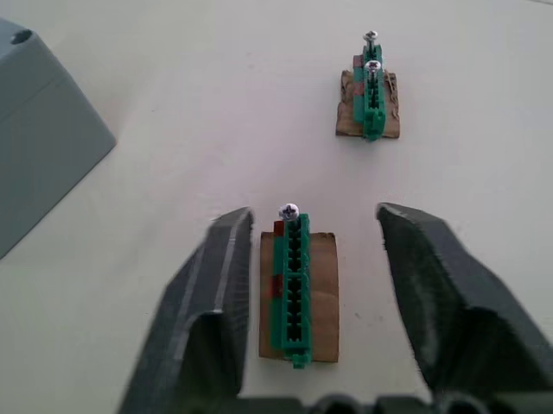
Operator: Is point column 363, row 94 located more distant from the camera compared to the green terminal block at column 292, row 276? Yes or no?
Robot: yes
Operator: Checking: how far is point column 348, row 312 from my camera right now?
Robot: ~0.116 meters
Operator: Estimate depth: point column 300, row 379.
Robot: ~0.107 meters
Operator: Now find how far the green terminal block at column 292, row 276 is from point column 300, row 379.
Robot: ~0.033 meters
Operator: Distance of point column 333, row 70 from the lens?
Robot: ~0.183 meters
